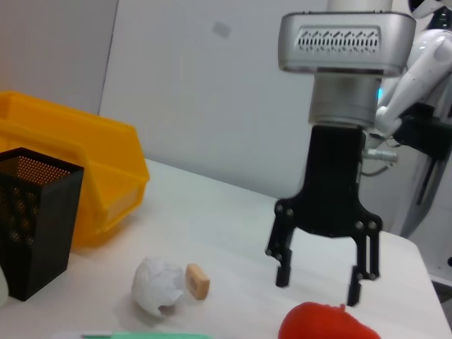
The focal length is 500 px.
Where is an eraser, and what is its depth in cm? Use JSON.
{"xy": [198, 281], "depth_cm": 49.8}
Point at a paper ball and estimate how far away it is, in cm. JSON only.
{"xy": [157, 285], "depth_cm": 44.7}
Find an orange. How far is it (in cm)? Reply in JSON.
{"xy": [328, 329], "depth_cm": 39.4}
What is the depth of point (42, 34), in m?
0.712
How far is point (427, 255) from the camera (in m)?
2.061
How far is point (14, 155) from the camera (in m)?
0.478
